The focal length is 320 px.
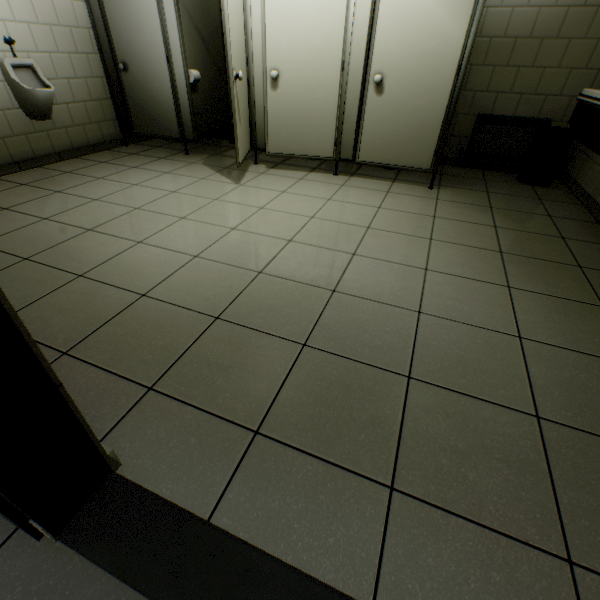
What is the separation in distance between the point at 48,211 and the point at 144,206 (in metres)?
0.79

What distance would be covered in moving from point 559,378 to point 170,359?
1.77m

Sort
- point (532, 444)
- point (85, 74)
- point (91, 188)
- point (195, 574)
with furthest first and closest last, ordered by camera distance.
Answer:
point (85, 74)
point (91, 188)
point (532, 444)
point (195, 574)

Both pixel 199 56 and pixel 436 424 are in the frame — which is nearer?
pixel 436 424

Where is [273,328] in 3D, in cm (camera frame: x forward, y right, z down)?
(166, -14, 15)

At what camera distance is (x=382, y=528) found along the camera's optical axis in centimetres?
97

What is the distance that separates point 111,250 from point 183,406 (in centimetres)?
152

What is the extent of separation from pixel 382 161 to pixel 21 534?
3.88m

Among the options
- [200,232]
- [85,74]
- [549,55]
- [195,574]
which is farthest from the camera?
[85,74]

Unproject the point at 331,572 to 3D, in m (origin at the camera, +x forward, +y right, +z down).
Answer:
(0.88, 0.09, 0.75)

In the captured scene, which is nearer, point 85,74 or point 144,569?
point 144,569

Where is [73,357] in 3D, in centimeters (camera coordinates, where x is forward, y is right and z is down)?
(145, -104, 26)

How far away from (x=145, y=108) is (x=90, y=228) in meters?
2.72

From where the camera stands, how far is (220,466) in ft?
3.59

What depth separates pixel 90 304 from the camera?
1.76 m

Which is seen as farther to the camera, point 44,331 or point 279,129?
point 279,129

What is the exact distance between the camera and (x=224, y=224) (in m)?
2.66

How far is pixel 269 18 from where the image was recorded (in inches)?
123

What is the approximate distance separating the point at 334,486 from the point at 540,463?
2.44 feet

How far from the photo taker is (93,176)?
3.57 meters

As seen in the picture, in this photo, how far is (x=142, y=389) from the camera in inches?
52.4

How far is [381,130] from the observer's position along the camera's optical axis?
11.2 ft

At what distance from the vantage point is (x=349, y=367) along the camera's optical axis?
1470 mm
